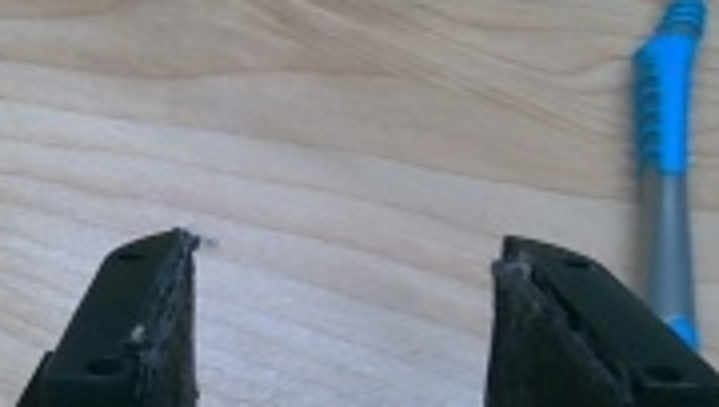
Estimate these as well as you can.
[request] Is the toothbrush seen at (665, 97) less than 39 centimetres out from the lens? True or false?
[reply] true
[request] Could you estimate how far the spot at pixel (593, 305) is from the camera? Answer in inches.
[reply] It's roughly 3.4 inches from the lens.
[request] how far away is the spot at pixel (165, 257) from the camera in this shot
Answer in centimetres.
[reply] The spot at pixel (165, 257) sits about 9.5 centimetres away.
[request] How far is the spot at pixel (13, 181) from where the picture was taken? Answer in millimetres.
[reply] 161 millimetres from the camera.
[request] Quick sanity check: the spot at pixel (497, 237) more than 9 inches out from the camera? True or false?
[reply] false
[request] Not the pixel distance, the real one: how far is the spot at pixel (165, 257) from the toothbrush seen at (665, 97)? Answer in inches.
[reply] It's about 4.3 inches.
